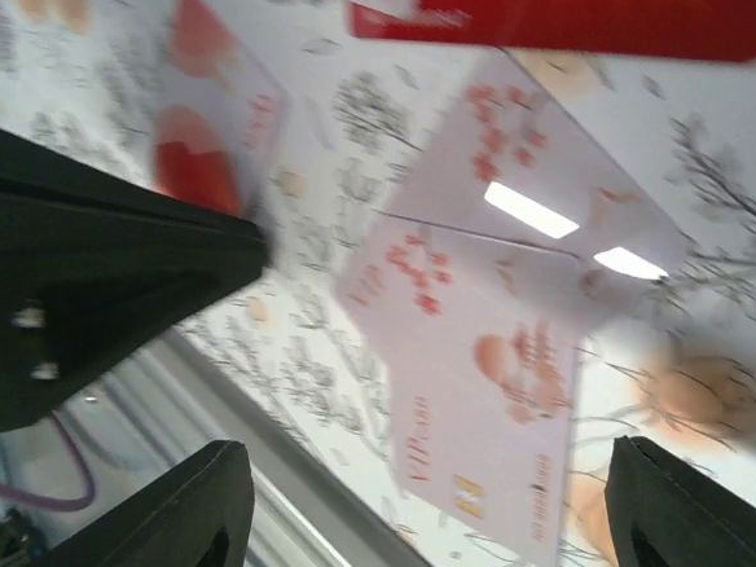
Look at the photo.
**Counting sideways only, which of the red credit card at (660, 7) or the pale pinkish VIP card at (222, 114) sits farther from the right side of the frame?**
the pale pinkish VIP card

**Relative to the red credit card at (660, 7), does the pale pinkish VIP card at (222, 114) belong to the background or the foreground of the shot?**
the background

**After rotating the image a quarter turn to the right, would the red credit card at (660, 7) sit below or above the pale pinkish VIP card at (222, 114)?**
below

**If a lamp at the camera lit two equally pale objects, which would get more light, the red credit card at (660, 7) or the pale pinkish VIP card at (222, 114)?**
the red credit card

